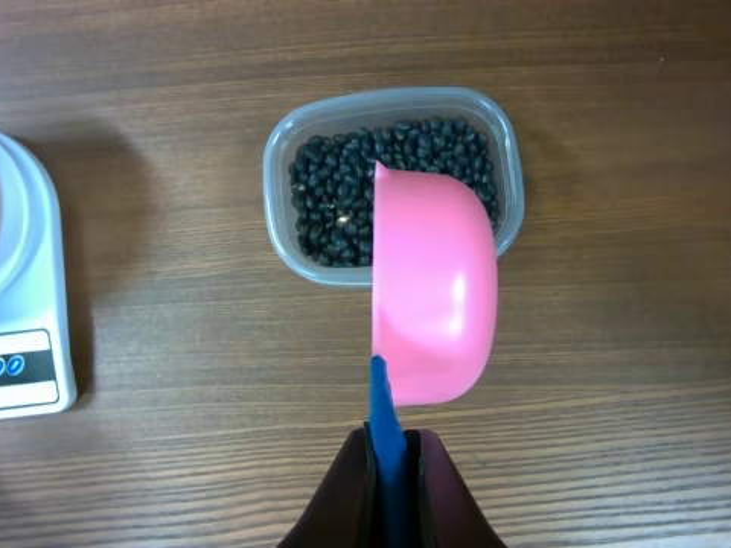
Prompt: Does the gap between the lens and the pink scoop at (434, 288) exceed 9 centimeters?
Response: Yes.

